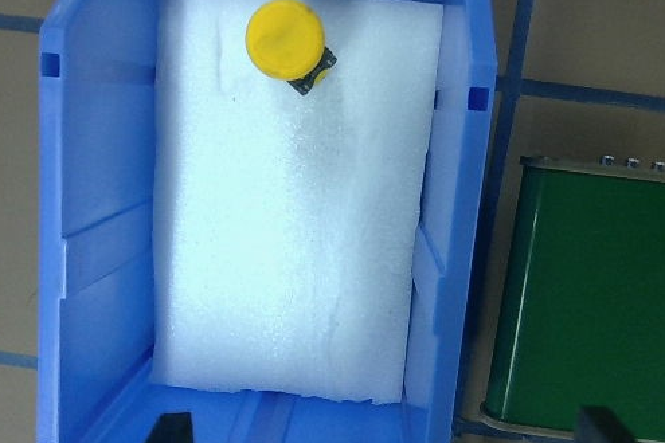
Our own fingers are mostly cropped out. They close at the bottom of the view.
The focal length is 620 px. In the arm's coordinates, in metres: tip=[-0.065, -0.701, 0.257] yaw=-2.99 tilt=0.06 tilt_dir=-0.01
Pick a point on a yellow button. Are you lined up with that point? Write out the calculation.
Yellow button: pixel (286, 40)
Where the gripper would land: (374, 253)
Error right in the image: about -0.040 m
Error up in the image: about 0.119 m
Image right, in the arm's axes = (cos(yaw), sin(yaw)) = (cos(-2.99), sin(-2.99)) = (-0.989, -0.151)
Image up, in the arm's axes = (-sin(yaw), cos(yaw)) = (0.151, -0.989)
Move = error right * image right + error up * image up = -0.040 * (-0.989, -0.151) + 0.119 * (0.151, -0.989) = (0.058, -0.112) m
Goal = tip + move = (-0.065, -0.701) + (0.058, -0.112) = (-0.007, -0.813) m
Length of the move = sqrt(0.058^2 + (-0.112)^2) = 0.126 m
Lined up (within 0.02 m)? 0.126 >= 0.02, so no
